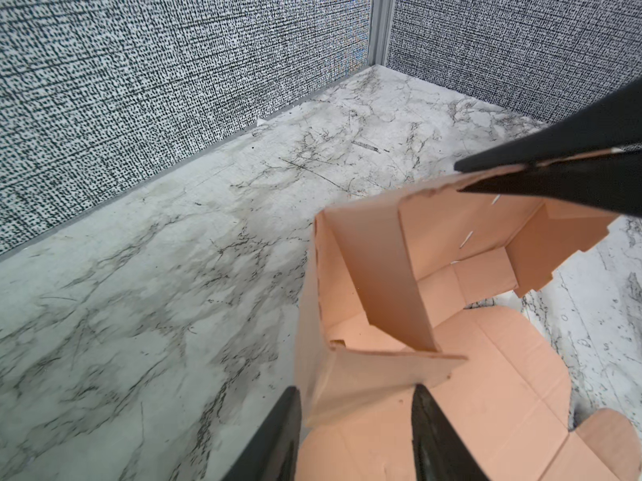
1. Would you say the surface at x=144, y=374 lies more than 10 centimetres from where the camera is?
yes
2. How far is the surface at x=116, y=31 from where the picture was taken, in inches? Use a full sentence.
The surface at x=116, y=31 lies at roughly 11.7 inches from the camera.
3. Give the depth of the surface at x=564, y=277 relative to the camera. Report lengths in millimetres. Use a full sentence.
Seen from the camera, the surface at x=564, y=277 lies at a depth of 242 millimetres.
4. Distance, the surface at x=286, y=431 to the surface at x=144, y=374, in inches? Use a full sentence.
As the crow flies, the surface at x=286, y=431 to the surface at x=144, y=374 is 6.8 inches.
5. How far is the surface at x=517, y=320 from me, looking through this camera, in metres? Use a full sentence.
The z-distance from the camera to the surface at x=517, y=320 is 0.210 metres.
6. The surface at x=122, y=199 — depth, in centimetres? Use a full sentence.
The estimated depth of the surface at x=122, y=199 from the camera is 31.4 centimetres.
